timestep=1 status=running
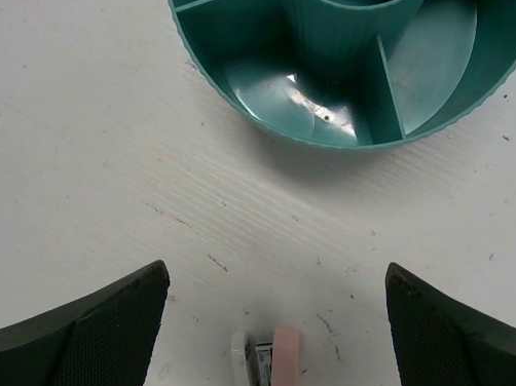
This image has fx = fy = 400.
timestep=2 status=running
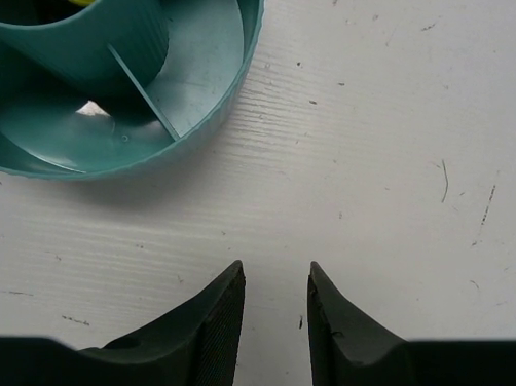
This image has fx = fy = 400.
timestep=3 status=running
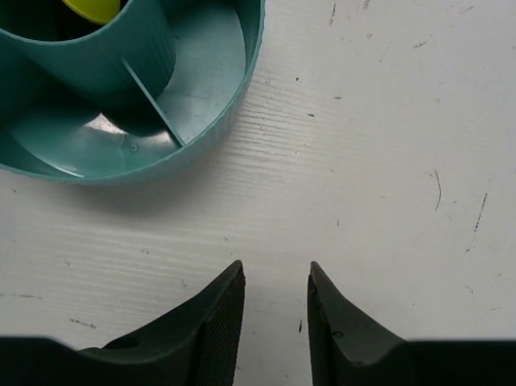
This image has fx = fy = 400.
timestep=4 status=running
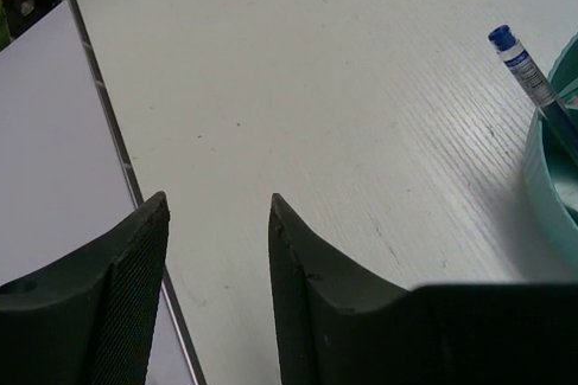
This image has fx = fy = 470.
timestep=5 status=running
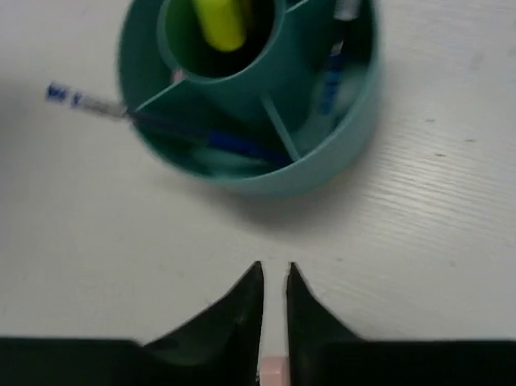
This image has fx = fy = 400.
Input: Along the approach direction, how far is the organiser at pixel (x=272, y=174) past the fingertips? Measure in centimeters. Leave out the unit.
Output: 6.5
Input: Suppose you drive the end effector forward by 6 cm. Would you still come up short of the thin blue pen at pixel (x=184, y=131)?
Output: Yes.
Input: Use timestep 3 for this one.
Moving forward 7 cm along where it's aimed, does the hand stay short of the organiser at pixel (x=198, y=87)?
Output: Yes.
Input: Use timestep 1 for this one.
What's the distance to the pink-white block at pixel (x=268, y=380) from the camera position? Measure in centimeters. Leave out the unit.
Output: 24.9
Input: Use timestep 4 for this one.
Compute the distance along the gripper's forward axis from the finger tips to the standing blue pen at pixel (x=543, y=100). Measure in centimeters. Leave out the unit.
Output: 5.6
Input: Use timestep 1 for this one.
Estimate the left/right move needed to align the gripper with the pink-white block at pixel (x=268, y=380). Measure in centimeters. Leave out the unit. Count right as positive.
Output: -0.8
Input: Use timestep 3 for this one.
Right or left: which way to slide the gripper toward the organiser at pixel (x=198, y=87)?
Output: left
